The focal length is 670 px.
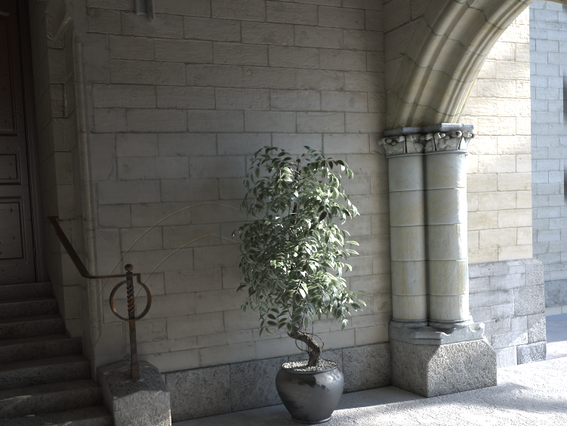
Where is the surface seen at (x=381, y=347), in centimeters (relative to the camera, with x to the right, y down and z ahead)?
(67, 91, 455)

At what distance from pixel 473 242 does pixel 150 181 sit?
2.44 m

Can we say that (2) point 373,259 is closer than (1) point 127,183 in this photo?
No

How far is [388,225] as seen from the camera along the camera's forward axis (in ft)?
15.2

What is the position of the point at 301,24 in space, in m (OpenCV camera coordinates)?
(0.11, -1.18, 4.35)

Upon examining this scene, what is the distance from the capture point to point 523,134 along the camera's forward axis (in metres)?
5.18

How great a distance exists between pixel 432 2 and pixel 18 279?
10.8 feet

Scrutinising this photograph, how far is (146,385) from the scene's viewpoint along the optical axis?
3.45 meters

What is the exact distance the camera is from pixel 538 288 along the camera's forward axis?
17.0 ft

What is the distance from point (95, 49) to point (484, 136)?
282cm

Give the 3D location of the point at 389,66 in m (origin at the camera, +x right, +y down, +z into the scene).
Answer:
(0.70, -0.96, 4.58)

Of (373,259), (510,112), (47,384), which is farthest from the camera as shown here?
(510,112)

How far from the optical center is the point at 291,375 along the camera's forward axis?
3745 mm

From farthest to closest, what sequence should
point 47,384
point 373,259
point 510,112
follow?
point 510,112
point 373,259
point 47,384

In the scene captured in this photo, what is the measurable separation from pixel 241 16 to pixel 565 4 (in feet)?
5.85

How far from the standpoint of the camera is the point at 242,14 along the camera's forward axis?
417cm

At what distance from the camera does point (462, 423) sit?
12.2 ft

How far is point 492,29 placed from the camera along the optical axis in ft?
13.2

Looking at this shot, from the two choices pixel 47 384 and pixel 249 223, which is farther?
pixel 249 223

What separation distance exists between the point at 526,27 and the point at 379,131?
60.8 inches

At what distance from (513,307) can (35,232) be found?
3.55 m

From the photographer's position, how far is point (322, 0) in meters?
4.42

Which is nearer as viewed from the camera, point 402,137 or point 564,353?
point 402,137
